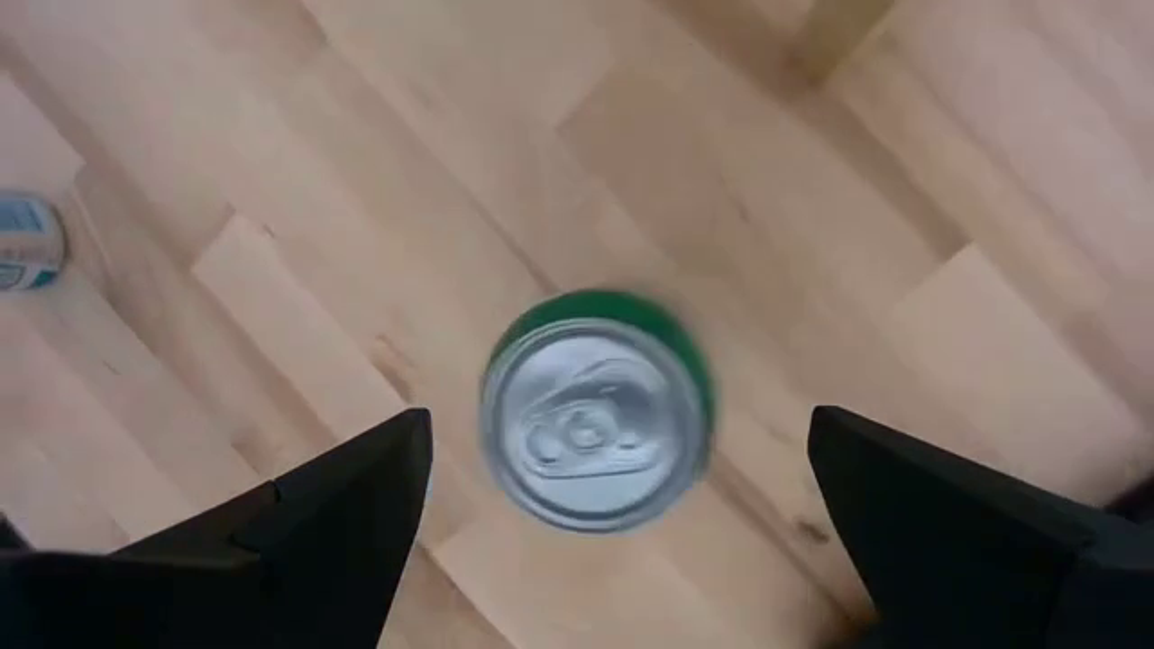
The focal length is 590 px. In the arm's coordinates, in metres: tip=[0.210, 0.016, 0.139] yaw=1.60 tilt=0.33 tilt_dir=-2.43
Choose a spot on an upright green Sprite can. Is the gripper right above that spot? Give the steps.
Upright green Sprite can: at (595, 424)
Spot straight below the gripper: (655, 373)
Error right in the image: about -0.016 m
Error up in the image: about -0.016 m
Image right, in the arm's axes = (cos(yaw), sin(yaw)) = (cos(1.60), sin(1.60)) = (-0.029, 1.000)
Image up, in the arm's axes = (-sin(yaw), cos(yaw)) = (-1.000, -0.029)
Move = error right * image right + error up * image up = -0.016 * (-0.029, 1.000) + (-0.016) * (-1.000, -0.029) = (0.016, -0.016) m
Target = tip + move = (0.210, 0.016) + (0.016, -0.016) = (0.226, 0.000) m
Distance to move = sqrt(0.016^2 + (-0.016)^2) = 0.023 m
Lined up (within 0.02 m)? 0.023 >= 0.02, so no
